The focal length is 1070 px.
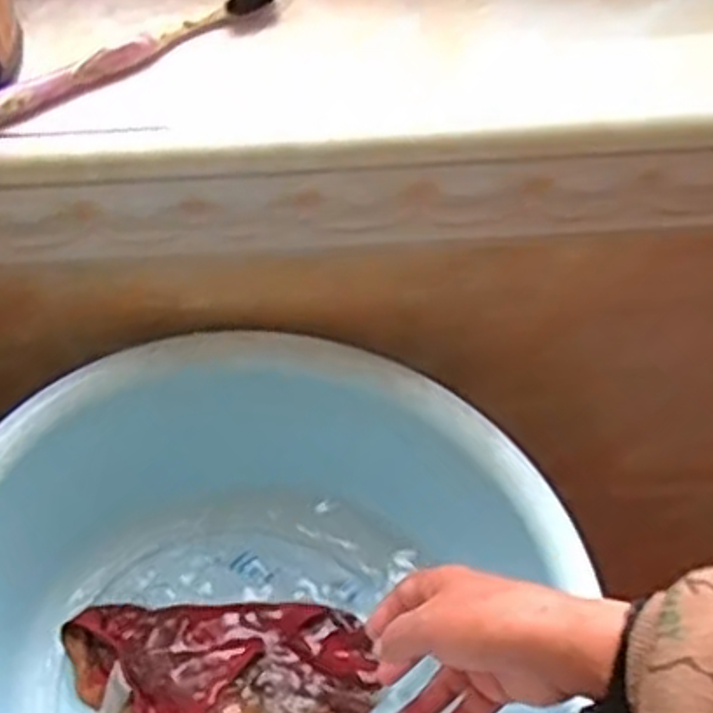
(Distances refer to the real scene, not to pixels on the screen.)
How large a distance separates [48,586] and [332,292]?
0.264m

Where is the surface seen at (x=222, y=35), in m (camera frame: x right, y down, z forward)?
(-0.072, -0.166, 0.583)

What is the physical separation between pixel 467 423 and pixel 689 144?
0.618 ft

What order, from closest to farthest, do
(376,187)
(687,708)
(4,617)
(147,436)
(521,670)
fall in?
1. (687,708)
2. (521,670)
3. (376,187)
4. (4,617)
5. (147,436)

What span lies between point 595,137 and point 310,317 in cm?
20.1

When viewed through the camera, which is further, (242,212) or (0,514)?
(0,514)

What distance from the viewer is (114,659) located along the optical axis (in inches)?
25.38

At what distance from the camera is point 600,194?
1.977 ft

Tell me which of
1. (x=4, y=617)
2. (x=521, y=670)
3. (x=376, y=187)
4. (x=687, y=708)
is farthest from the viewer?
(x=4, y=617)

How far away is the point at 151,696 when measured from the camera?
2.093 ft

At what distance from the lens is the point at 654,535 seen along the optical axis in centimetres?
96.6

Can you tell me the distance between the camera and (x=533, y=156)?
574mm

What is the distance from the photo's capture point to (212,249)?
0.611 m

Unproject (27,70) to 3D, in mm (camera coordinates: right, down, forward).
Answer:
(-174, -149, 571)

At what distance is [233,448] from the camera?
742 millimetres

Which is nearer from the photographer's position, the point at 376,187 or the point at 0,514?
the point at 376,187

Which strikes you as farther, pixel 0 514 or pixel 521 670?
pixel 0 514

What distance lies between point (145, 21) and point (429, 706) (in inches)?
15.67

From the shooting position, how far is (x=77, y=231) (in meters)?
0.583

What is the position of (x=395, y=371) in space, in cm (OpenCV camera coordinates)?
(2.3, 1.0, 65.3)

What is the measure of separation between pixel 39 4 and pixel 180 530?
33.6 cm

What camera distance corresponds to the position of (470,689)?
0.560m

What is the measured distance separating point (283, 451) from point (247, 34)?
0.283 metres
